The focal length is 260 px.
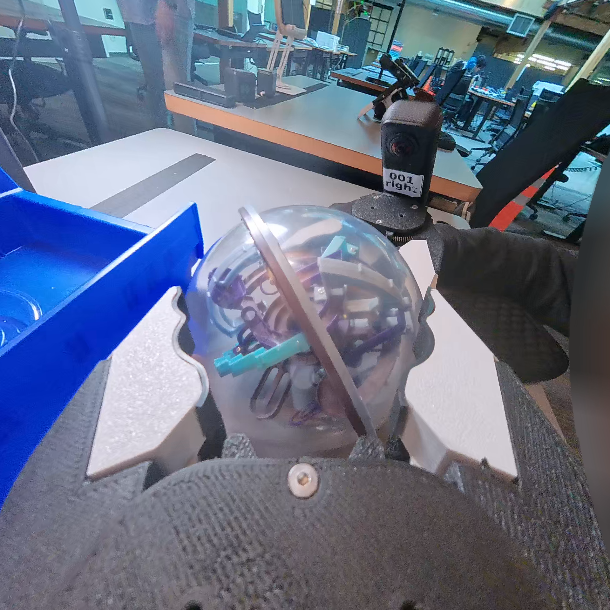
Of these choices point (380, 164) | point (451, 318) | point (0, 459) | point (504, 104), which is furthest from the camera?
point (504, 104)

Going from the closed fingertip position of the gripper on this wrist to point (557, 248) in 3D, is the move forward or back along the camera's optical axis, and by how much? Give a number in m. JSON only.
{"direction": "forward", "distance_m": 0.180}

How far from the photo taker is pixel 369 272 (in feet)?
0.406

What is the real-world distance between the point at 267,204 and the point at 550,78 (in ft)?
25.336

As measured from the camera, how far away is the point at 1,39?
1.233 m

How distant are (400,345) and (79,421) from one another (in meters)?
0.121

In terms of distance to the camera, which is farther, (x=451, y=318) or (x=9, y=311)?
(x=9, y=311)

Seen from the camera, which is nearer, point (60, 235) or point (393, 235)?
point (393, 235)

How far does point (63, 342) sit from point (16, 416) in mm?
40

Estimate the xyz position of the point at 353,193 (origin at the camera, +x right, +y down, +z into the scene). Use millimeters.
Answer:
(106, -247, 565)

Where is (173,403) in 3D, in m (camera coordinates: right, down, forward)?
(-0.035, 0.026, 0.069)

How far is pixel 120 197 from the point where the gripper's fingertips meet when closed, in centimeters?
39.0

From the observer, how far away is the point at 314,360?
111 mm

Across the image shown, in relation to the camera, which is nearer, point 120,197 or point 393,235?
point 393,235

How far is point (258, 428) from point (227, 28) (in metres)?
4.277

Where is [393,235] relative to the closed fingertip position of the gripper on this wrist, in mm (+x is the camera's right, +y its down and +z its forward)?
(82, -51, 86)

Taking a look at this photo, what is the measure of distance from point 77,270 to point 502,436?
36.7 centimetres

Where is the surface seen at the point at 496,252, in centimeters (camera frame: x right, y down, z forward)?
(24.2, -6.6, 32.4)

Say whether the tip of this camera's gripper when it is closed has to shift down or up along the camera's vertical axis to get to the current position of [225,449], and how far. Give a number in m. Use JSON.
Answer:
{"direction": "down", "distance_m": 0.047}

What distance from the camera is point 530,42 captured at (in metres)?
4.810

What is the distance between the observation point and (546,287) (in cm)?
32.9

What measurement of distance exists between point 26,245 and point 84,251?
5.8 centimetres

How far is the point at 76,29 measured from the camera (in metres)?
0.435

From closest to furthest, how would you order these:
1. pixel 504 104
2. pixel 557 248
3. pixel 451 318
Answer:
pixel 451 318, pixel 557 248, pixel 504 104

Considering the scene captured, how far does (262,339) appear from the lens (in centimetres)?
11.4

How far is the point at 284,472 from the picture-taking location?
0.168 ft

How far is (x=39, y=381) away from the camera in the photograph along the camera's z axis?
0.446 ft
